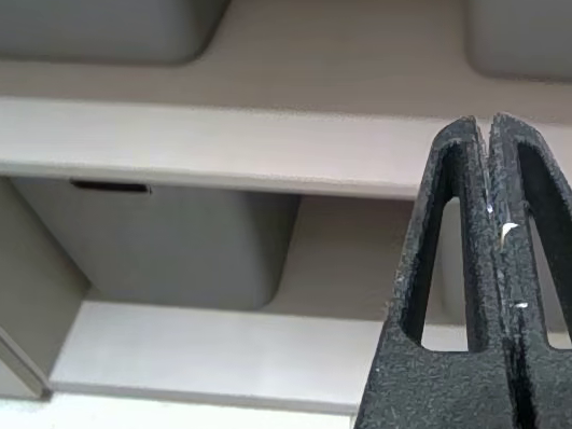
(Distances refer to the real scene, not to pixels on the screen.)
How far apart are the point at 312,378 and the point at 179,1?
482mm

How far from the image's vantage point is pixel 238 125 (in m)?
0.545

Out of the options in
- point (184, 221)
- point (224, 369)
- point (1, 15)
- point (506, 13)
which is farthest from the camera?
point (224, 369)

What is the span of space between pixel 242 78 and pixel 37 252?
375 millimetres

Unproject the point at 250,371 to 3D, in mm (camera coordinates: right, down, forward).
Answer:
(-38, 184, 867)

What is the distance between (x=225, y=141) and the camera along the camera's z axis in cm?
53.8

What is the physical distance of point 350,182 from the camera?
1.639 ft

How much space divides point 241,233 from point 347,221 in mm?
235

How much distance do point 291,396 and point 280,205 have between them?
223 millimetres

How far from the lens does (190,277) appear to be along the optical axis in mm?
861

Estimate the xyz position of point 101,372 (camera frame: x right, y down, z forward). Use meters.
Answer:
(-0.211, 0.184, 0.896)

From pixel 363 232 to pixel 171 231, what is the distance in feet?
0.935

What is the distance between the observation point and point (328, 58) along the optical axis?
0.579 metres

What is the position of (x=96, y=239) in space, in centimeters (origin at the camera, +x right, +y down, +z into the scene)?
(-20.1, 2.5, 81.7)

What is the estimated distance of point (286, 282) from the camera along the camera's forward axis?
0.928 meters

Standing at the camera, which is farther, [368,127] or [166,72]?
[166,72]

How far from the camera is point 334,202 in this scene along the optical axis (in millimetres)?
991

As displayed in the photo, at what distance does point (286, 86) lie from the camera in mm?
565

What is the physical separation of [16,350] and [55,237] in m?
0.125

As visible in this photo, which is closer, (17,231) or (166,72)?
(166,72)

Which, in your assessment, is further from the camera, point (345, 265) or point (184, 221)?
point (345, 265)

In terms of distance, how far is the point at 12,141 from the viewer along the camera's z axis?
567mm

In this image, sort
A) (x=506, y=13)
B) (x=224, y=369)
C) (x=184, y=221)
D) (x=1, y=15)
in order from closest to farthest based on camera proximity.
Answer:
(x=506, y=13) → (x=1, y=15) → (x=184, y=221) → (x=224, y=369)
